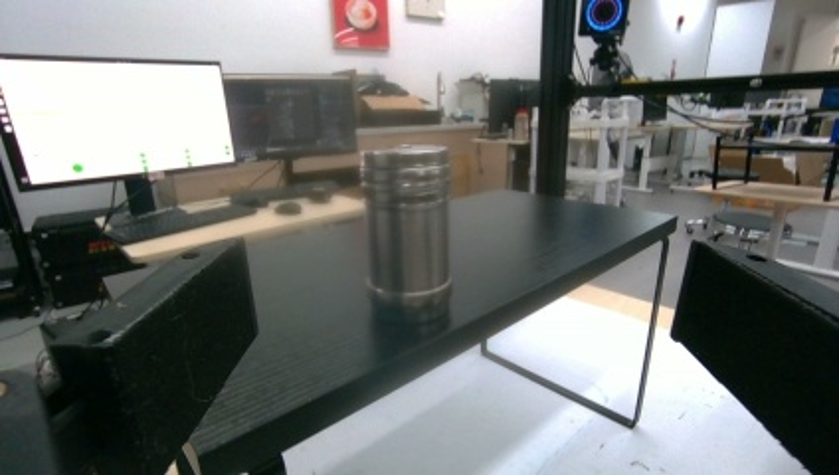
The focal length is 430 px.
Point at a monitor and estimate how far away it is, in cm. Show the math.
Pixel: (109, 119)
Opposite edges: (107, 59), (121, 179)
Span in pixels = √((121 - 107)² + (179 - 59)²) = 121 px
Physical span ≈ 35.2 cm
Depth = focal length · physical span / span in pixels = 430 · 35.2 / 121 = 125.1 cm
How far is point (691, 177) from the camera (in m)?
5.038
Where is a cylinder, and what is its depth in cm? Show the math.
Pixel: (406, 175)
Opposite edges: (405, 147), (405, 321)
Span in pixels = 321 - 147 = 174 px
Physical span ≈ 8.0 cm
Depth = focal length · physical span / span in pixels = 430 · 8.0 / 174 = 19.8 cm
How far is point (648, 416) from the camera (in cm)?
44.7
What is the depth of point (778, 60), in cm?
530.0
